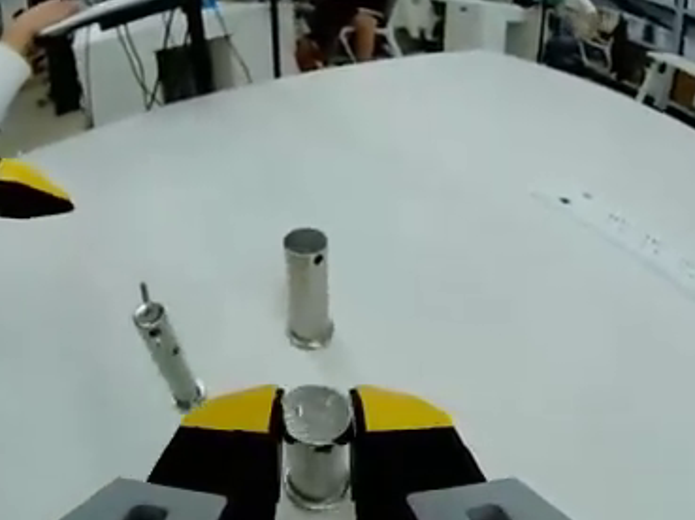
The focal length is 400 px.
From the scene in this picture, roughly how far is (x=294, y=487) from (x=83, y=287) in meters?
0.193

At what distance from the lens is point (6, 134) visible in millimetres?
2388

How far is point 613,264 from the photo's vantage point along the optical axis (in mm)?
258

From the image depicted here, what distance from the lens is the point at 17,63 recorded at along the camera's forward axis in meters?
0.346

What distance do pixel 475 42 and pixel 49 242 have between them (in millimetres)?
3423

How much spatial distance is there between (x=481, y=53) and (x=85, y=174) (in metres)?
0.869

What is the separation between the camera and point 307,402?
0.111m

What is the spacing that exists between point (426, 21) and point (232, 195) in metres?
3.555

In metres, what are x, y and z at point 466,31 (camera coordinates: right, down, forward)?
(1.067, -1.880, 2.862)

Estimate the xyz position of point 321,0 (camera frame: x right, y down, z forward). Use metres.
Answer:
(-0.117, -1.515, 1.984)

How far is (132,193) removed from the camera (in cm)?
31.6

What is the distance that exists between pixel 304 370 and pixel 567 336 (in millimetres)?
155

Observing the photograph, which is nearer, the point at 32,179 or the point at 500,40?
the point at 32,179

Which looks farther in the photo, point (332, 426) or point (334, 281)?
point (334, 281)

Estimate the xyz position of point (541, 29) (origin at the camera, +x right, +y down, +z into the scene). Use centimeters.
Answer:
(190.4, -205.2, 294.8)

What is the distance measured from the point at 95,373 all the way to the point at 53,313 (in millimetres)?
65

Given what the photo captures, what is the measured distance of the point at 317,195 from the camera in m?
0.319

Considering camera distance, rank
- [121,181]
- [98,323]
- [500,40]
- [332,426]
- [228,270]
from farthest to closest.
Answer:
1. [500,40]
2. [121,181]
3. [228,270]
4. [98,323]
5. [332,426]

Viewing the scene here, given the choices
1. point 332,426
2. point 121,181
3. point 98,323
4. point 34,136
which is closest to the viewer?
point 332,426

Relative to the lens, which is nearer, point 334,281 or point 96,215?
point 334,281

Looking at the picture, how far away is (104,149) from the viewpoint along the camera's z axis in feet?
1.266

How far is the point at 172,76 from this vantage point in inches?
74.15

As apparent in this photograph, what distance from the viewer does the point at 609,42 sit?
9.472 feet
